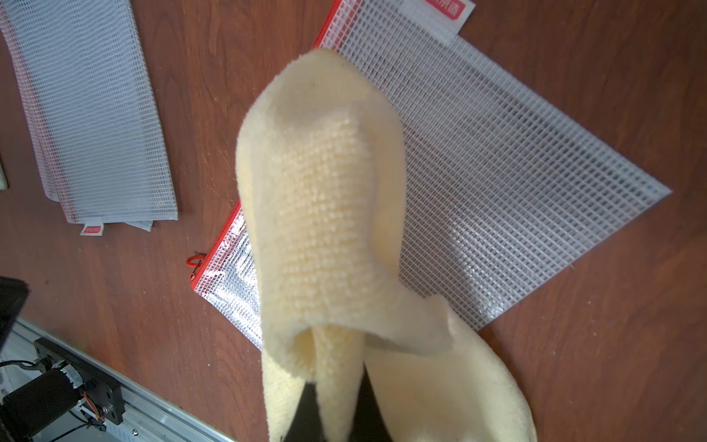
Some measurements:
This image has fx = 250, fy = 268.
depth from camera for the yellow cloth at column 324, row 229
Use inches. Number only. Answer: 2.4
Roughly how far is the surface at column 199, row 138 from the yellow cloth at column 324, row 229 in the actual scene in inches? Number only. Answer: 7.0
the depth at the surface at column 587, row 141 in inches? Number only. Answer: 4.4
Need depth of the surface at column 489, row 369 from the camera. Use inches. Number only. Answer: 5.7
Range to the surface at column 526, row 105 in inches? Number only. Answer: 4.6
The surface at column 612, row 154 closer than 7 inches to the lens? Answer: Yes.
